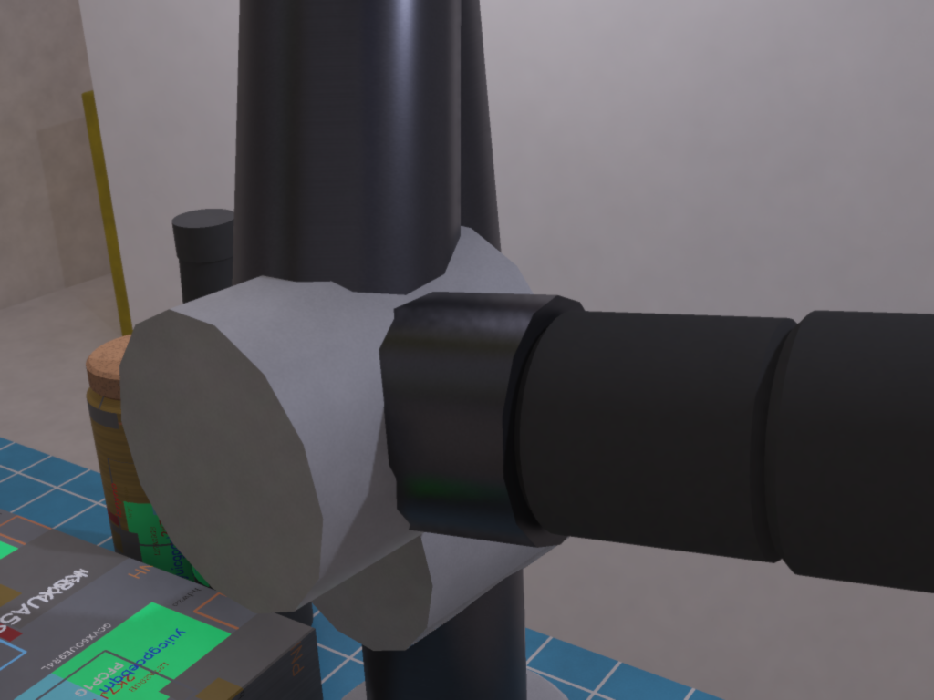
The depth gap between point column 545, row 422 and the farther point column 90, row 581 is 31.2cm.
The estimated depth of point column 79, row 355 from the camera is 292.6cm.
The distance from point column 407, row 204 to point column 918, row 428 is 15.2cm.
In camera coordinates, point column 407, row 204 has a depth of 34.3cm.
Point column 882, row 513 is at a depth of 26.1cm.
In this photo, of point column 918, row 428 and point column 143, row 98, the one closer to the camera is point column 918, row 428.
